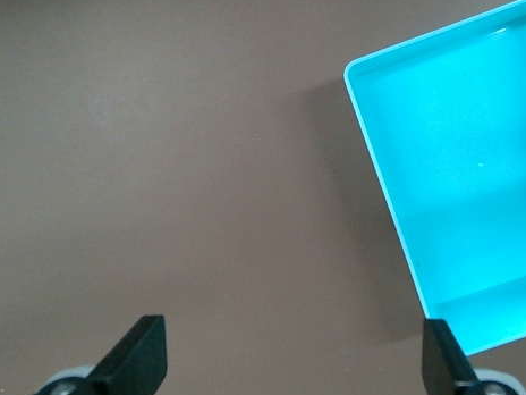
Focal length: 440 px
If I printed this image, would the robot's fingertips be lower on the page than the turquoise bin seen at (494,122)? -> Yes.
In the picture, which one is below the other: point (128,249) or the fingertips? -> In the picture, the fingertips are below point (128,249).
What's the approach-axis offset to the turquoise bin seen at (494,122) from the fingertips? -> The approach-axis offset between the TCP and the turquoise bin is 0.36 m.
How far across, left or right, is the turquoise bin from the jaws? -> Lining my fingers up with the turquoise bin takes a sideways move of 0.21 m right.
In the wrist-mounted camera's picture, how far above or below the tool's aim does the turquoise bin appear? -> In the gripper frame, the vertical correction needed to align with the turquoise bin is 0.07 m up.
